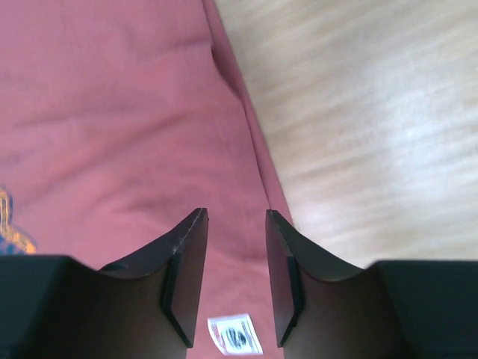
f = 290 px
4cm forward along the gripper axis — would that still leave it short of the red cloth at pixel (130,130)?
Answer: yes
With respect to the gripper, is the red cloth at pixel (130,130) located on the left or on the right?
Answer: left
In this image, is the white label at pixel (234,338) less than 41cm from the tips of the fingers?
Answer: yes
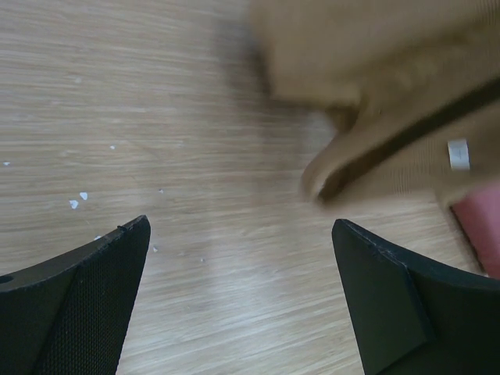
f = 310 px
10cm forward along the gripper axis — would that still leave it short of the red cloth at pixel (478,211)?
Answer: yes
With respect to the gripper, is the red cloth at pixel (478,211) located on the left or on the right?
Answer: right
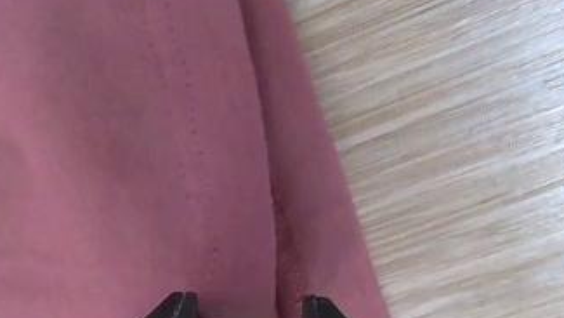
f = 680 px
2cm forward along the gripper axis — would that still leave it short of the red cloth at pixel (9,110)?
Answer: yes
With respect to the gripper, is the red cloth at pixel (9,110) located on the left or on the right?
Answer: left
